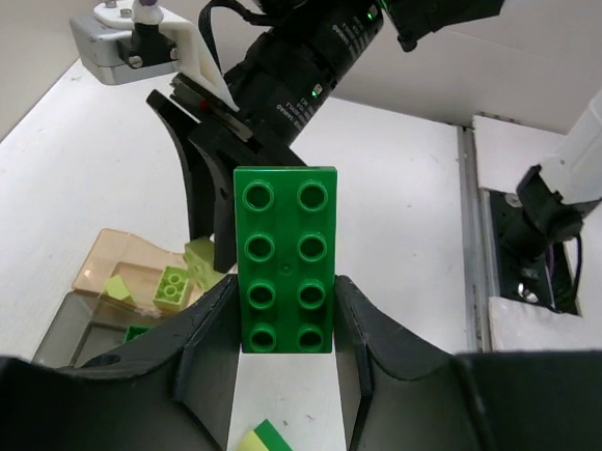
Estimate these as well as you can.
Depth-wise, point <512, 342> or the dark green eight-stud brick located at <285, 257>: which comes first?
dark green eight-stud brick located at <285, 257>
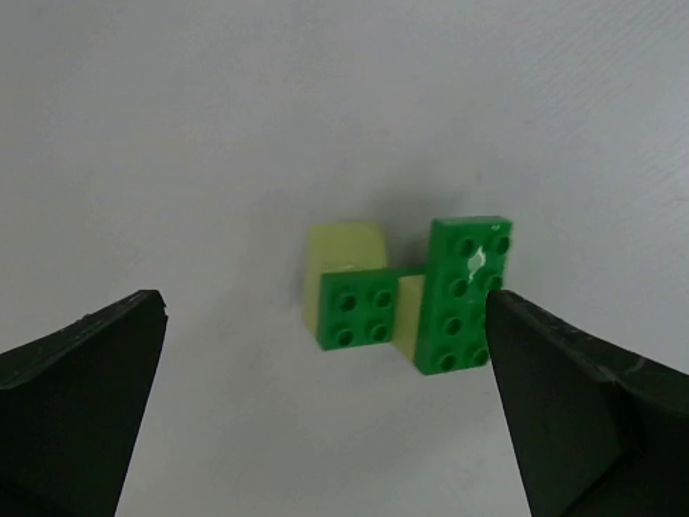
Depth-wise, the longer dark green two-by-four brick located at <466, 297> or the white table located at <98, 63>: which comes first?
longer dark green two-by-four brick
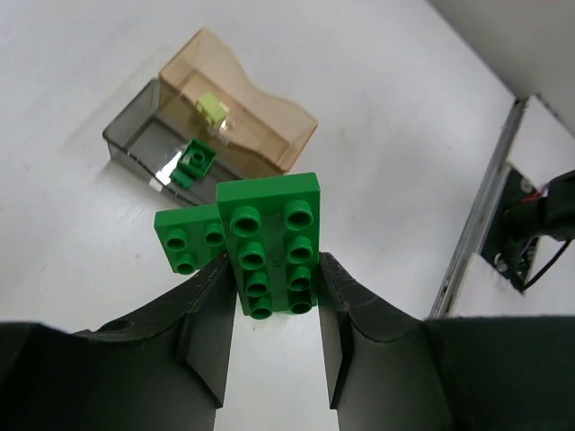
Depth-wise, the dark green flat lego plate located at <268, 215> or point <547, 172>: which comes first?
dark green flat lego plate located at <268, 215>
